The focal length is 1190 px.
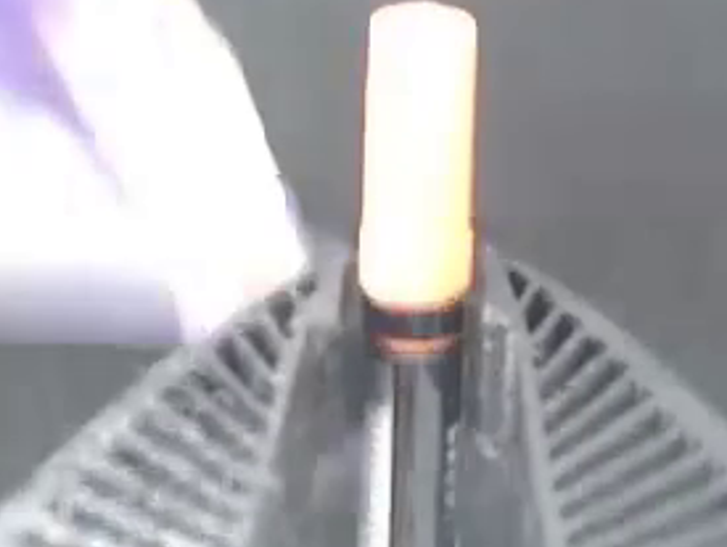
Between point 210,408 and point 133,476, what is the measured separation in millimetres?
10

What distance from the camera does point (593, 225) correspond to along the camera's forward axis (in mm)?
288

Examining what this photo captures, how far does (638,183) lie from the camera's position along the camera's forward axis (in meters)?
0.29

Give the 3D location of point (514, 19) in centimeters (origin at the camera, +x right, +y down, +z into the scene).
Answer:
(4.0, -6.7, 31.0)

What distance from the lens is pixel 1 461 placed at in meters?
0.30

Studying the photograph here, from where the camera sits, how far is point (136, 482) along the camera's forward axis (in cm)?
10.6

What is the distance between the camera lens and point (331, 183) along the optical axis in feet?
1.00

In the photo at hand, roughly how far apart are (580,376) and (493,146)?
7.45 inches

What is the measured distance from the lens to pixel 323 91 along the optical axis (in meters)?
0.31

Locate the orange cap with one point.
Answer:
[421, 159]

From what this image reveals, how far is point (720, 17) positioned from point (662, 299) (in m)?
0.08

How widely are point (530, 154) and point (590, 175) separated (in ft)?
0.05

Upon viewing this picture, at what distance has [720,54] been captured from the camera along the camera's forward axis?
0.971ft

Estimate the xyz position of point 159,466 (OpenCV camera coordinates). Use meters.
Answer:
(-0.017, 0.016, 0.108)

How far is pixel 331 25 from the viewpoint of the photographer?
320 mm
